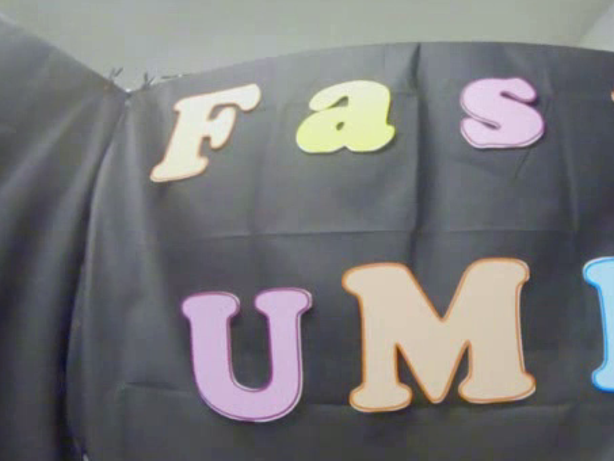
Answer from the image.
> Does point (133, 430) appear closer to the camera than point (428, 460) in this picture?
No
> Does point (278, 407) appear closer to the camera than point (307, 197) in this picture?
Yes
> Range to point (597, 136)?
Looks like 89cm.
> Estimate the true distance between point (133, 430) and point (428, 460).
Just about 69cm.
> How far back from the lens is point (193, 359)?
That's 94cm.
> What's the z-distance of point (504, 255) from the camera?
About 83cm.
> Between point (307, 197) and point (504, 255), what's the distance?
It comes to 45cm.
